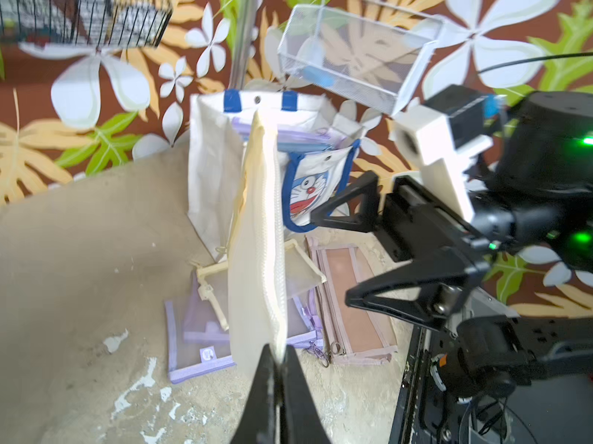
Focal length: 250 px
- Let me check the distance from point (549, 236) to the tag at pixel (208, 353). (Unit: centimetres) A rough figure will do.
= 39
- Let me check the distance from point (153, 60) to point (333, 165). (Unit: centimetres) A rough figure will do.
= 44
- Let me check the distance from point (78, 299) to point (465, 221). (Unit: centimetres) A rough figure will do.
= 48
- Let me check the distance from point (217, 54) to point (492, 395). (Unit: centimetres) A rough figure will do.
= 85
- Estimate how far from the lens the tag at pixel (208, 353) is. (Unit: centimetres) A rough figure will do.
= 34
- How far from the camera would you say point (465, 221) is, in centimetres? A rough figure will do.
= 20
